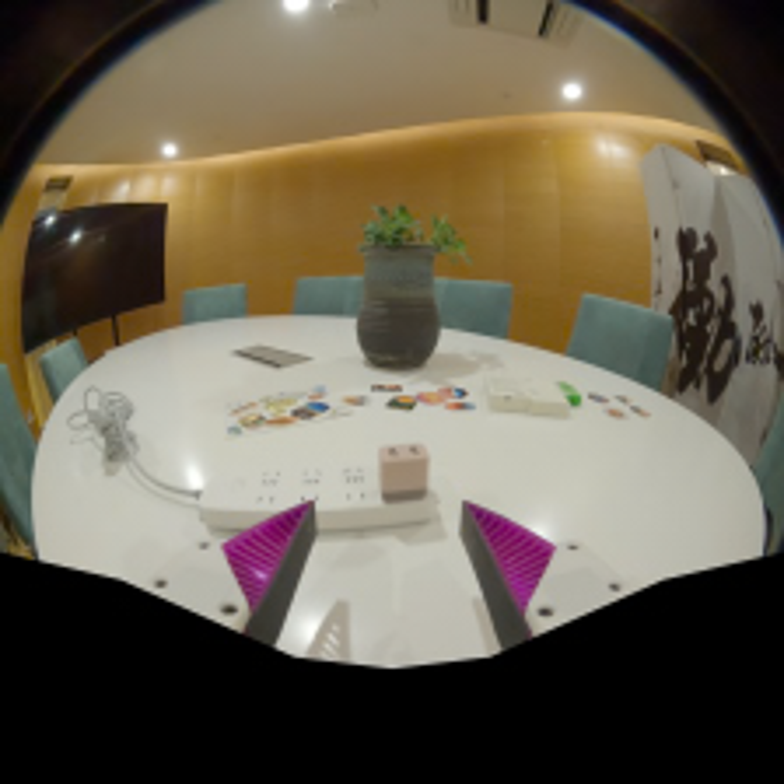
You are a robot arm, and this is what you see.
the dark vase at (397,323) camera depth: 0.65 m.
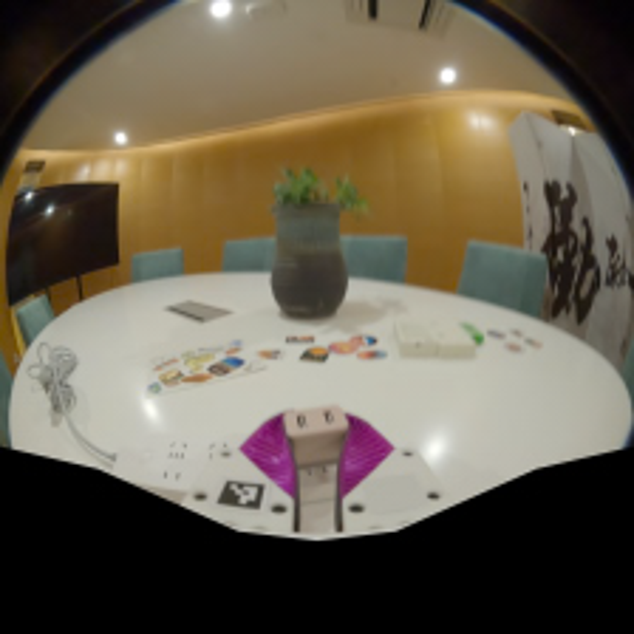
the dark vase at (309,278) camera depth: 0.56 m.
